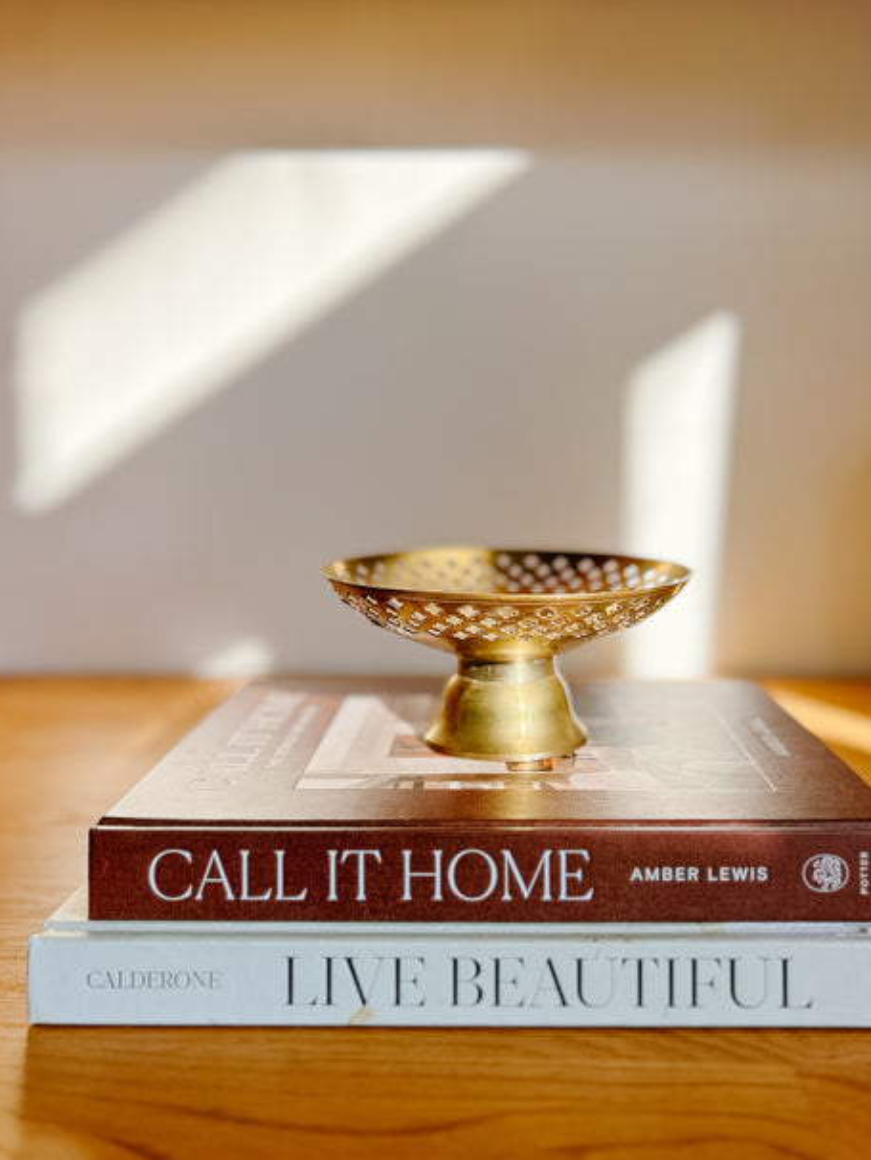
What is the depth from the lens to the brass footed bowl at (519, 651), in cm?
56.6
